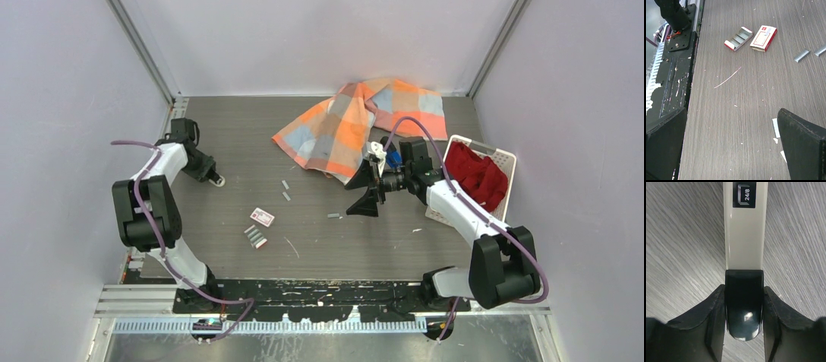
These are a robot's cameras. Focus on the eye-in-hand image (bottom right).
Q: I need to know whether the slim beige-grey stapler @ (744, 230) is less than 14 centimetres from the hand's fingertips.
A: yes
